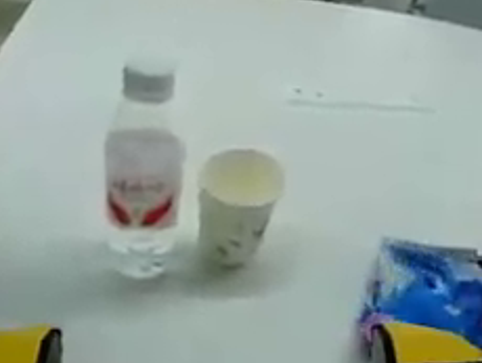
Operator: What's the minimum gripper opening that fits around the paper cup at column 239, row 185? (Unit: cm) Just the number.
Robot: 5.6
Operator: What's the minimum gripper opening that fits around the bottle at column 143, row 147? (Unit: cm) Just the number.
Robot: 5.0
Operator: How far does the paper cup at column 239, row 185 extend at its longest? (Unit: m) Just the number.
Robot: 0.096
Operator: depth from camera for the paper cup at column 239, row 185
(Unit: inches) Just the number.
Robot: 13.3
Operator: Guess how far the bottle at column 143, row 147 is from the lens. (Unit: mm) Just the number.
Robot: 279
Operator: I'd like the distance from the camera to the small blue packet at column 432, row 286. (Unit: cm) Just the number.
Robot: 32.5
